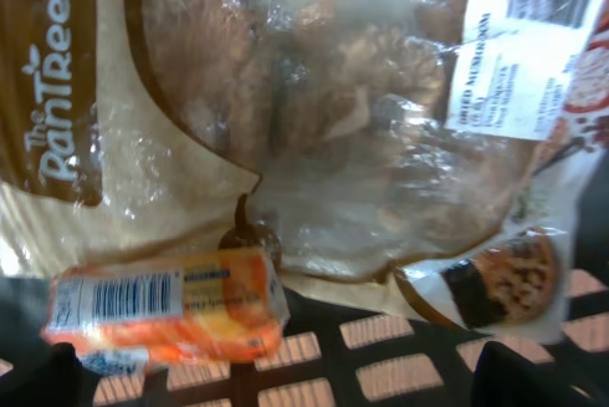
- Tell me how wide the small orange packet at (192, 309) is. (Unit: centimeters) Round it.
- 4 cm
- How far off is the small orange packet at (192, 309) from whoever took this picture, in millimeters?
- 121 mm
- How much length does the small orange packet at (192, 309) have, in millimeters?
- 77 mm
